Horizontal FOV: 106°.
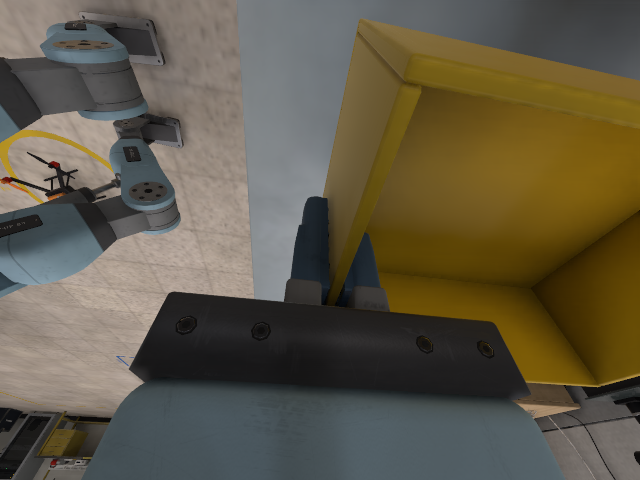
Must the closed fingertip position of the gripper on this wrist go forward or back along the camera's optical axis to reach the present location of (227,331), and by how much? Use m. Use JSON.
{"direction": "back", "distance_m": 0.072}

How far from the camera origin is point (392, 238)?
0.172m

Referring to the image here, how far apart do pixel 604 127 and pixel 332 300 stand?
155 mm

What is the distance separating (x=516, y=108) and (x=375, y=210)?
81 mm

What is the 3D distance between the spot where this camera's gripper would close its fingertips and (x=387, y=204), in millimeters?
46

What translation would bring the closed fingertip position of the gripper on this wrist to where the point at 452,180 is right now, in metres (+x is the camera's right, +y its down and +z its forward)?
(0.072, -0.027, 0.007)

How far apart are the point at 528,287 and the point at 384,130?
248 millimetres

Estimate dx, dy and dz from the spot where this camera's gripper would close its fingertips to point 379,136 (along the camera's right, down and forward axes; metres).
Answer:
(0.008, -0.013, -0.083)

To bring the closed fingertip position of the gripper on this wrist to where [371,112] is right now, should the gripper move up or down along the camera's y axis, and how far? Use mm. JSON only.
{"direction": "up", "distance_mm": 23}

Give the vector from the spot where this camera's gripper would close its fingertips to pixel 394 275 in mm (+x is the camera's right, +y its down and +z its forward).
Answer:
(58, 36, 67)

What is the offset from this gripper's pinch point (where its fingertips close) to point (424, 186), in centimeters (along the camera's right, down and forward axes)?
(5.8, -2.4, 1.0)

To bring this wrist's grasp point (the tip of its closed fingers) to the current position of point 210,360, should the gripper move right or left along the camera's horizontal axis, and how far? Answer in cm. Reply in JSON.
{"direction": "left", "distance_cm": 2.8}

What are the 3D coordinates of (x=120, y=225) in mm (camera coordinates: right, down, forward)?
(-536, -39, 650)

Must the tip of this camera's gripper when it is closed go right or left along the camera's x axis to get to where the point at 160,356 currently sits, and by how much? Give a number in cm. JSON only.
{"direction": "left", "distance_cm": 3.8}

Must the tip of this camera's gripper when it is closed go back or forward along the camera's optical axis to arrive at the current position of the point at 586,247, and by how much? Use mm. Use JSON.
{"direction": "forward", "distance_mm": 45}

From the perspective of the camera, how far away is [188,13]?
0.785m

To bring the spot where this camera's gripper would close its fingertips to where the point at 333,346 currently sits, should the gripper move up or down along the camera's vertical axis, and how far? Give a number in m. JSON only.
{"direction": "down", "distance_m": 0.034}

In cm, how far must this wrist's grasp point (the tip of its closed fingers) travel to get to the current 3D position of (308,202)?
2.3

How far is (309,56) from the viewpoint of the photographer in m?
0.159

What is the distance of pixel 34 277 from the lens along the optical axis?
541mm
